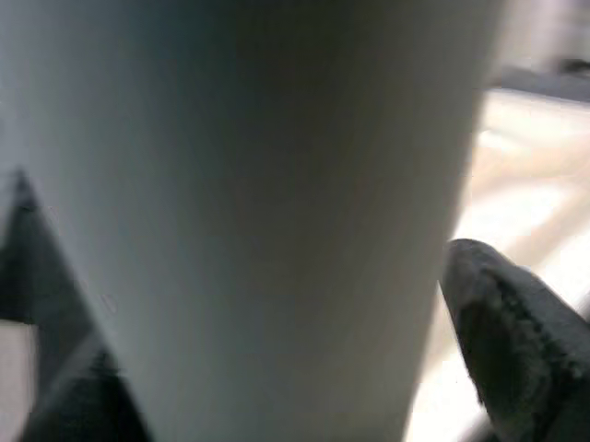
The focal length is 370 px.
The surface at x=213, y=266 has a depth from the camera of 2.0 inches.
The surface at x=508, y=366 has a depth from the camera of 2.5 inches.
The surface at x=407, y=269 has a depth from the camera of 2.5 inches.
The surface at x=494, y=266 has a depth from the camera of 2.9 inches.
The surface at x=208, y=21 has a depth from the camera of 1.6 inches.
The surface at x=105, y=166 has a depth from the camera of 2.7 inches.
